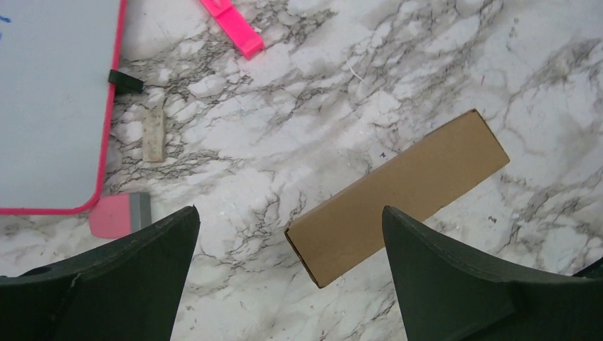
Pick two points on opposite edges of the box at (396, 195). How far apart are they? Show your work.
True size ≈ 17.8 cm
Edge pixels: (300, 259), (491, 133)
Apparent size = √((491 - 300)² + (259 - 133)²) = 229 px
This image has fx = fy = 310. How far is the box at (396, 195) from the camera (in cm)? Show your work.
Depth = focal length × true size / apparent size = 310 × 17.8 / 229 = 24.1 cm
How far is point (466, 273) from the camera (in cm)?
7.4
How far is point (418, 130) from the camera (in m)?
0.335
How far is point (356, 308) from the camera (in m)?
0.316
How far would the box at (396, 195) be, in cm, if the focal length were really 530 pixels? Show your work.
Depth = focal length × true size / apparent size = 530 × 17.8 / 229 = 41.2 cm
